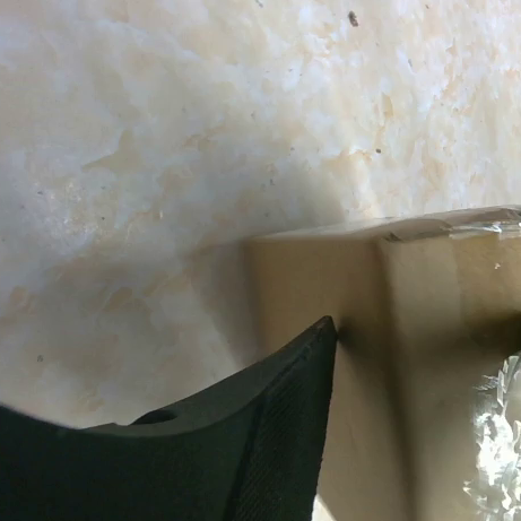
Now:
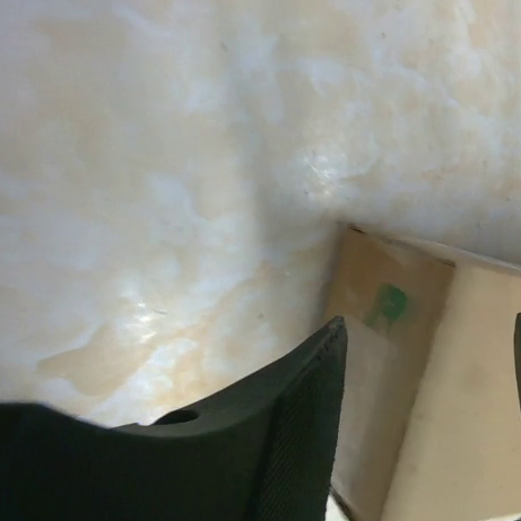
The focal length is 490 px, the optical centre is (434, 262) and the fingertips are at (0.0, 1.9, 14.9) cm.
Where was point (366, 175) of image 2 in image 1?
[116, 155]
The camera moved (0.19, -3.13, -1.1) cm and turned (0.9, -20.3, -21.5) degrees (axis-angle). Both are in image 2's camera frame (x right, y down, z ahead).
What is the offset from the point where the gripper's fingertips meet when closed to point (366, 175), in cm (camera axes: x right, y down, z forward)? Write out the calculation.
Same point in image 1: (116, 155)
Lens distortion: small
With the camera's turn undone = (116, 155) rotated by (-0.9, 20.3, 21.5) degrees = (370, 111)
Shift in y = 111 − 175 = -64 px
Pixels from centre = 111 − 262 = -151 px
Depth = (focal length × move down − pixels from centre × move ahead) ÷ shift = (490 × (-3.13) − (-151) × (-1.1)) ÷ (-64) = (-1533.7 − 166.1) ÷ (-64) = -1699.8 ÷ (-64) = 26.6 cm
Right of the camera = (x − centre x) × depth ÷ focal length = (366 − 434) × 26.6 ÷ 490 = -3.7 cm
Down from the camera = (y − centre y) × depth ÷ focal length = (175 − 262) × 26.6 ÷ 490 = -4.7 cm
Offset = (right, down, depth) − fingertips = (-3.7, -4.7, 26.6) − (0.0, 1.9, 14.9) = (-3.7, -6.6, 11.7) cm
Is that point where the fingertips would close? no
